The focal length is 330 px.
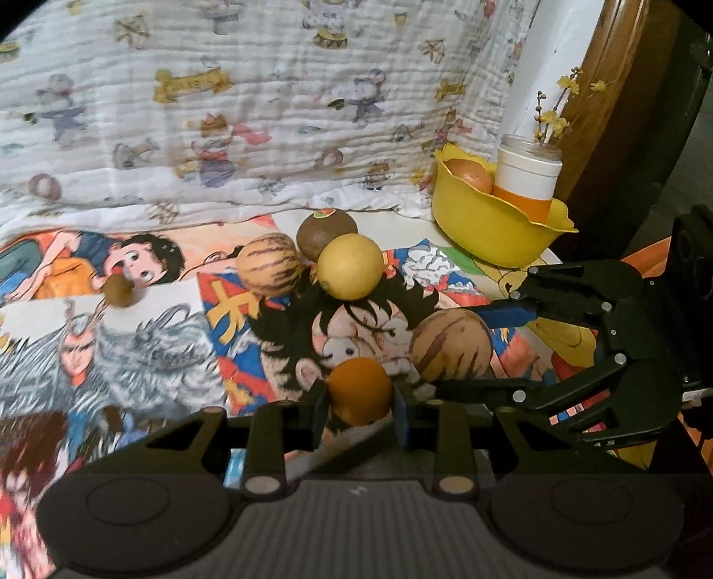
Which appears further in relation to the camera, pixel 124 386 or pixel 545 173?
pixel 545 173

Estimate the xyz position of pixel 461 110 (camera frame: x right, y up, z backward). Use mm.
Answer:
(143, 281, -390)

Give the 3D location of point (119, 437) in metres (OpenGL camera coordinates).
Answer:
(-0.149, -0.079, -0.153)

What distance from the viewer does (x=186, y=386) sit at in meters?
0.20

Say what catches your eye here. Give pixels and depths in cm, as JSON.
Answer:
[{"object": "table", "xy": [412, 225], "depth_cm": 43.1}, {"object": "white-orange cup", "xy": [526, 177], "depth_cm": 32.3}, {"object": "small orange fruit", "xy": [358, 390], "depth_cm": 15.5}, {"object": "yellow round fruit", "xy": [350, 266], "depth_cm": 26.3}]

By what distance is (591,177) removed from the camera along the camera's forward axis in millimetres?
423

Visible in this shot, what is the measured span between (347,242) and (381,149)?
7.10 inches

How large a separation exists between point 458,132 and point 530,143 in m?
0.14

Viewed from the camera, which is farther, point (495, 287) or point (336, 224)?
point (495, 287)

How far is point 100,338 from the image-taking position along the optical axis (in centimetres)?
19.0

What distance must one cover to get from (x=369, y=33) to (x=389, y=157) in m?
0.17

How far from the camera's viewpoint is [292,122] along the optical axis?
0.29m

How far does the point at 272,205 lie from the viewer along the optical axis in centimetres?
34.9

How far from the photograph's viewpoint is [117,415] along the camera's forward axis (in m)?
0.16

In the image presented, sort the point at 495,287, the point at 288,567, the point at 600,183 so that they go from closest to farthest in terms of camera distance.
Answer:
the point at 288,567, the point at 495,287, the point at 600,183

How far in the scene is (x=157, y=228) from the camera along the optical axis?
273mm

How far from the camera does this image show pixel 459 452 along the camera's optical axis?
0.07 meters

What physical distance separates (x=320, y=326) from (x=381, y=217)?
0.709 ft
